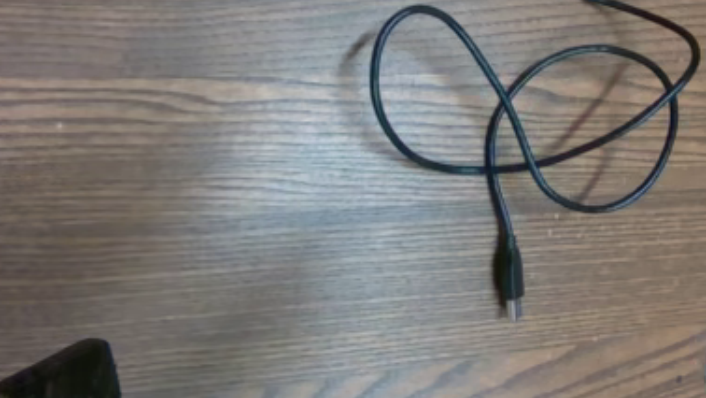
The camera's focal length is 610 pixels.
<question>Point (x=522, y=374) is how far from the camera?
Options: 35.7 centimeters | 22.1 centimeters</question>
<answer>35.7 centimeters</answer>
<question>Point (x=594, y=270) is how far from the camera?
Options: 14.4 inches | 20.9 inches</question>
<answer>14.4 inches</answer>
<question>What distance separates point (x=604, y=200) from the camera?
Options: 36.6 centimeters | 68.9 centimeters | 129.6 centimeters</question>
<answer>36.6 centimeters</answer>
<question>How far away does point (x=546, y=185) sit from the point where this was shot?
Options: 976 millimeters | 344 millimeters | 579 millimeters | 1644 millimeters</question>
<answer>344 millimeters</answer>
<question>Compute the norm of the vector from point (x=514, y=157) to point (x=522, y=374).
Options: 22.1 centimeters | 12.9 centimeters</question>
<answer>12.9 centimeters</answer>
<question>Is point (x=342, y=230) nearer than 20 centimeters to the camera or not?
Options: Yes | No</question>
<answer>No</answer>
